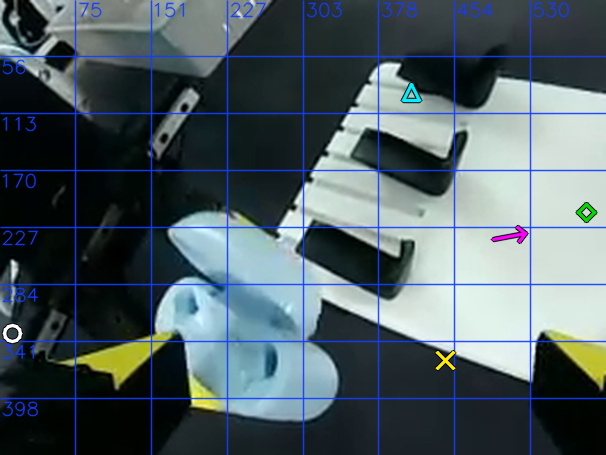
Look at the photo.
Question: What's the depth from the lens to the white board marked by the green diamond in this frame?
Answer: 7.8 in

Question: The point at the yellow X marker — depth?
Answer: 8.1 in

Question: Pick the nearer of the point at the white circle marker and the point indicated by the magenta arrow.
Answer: the point indicated by the magenta arrow

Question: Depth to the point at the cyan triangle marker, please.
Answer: 11.2 in

